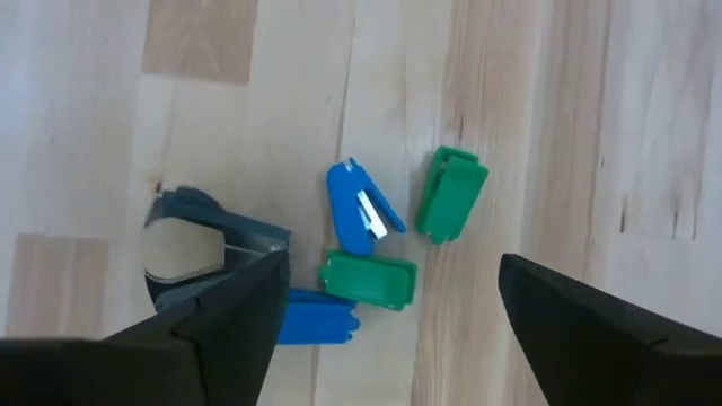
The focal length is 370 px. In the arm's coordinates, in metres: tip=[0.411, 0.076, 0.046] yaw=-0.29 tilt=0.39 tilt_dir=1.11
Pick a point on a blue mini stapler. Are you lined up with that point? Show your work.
Blue mini stapler: pixel (354, 191)
Spot straight below the gripper: (381, 252)
Error right in the picture: about -0.011 m
Error up in the picture: about 0.025 m
Picture right, in the arm's axes = (cos(yaw), sin(yaw)) = (cos(-0.29), sin(-0.29)) = (0.958, -0.286)
Picture up, in the arm's axes = (-sin(yaw), cos(yaw)) = (0.286, 0.958)
Move = error right * picture right + error up * picture up = -0.011 * (0.958, -0.286) + 0.025 * (0.286, 0.958) = (-0.003, 0.027) m
Target = tip + move = (0.411, 0.076) + (-0.003, 0.027) = (0.408, 0.103) m
Distance to move = sqrt((-0.003)^2 + 0.027^2) = 0.027 m
Lined up (within 0.02 m)? 0.027 >= 0.02, so no
